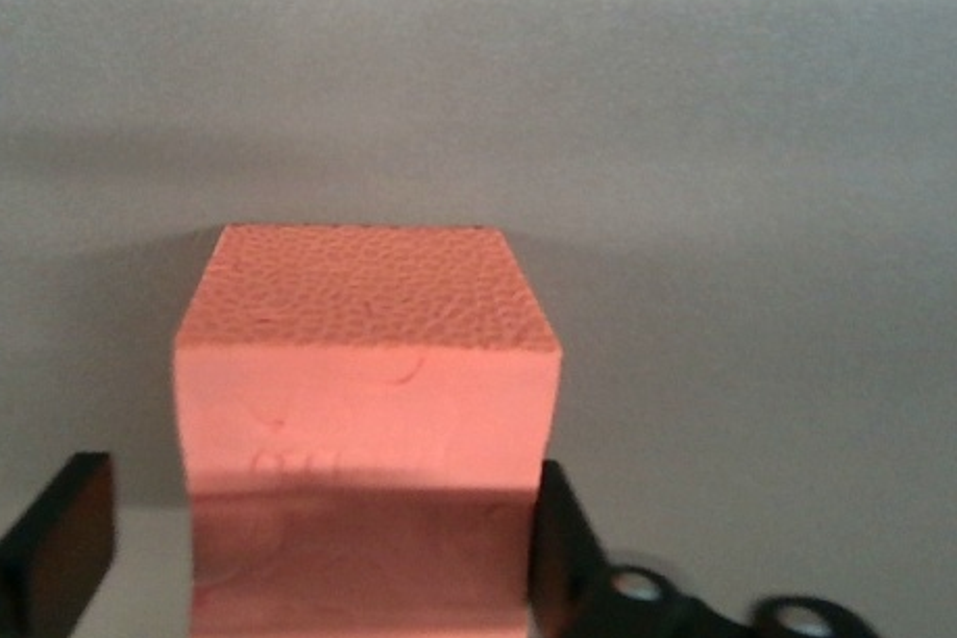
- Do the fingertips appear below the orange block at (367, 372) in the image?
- Yes.
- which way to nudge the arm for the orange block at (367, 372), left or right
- For the orange block at (367, 372), it's right.
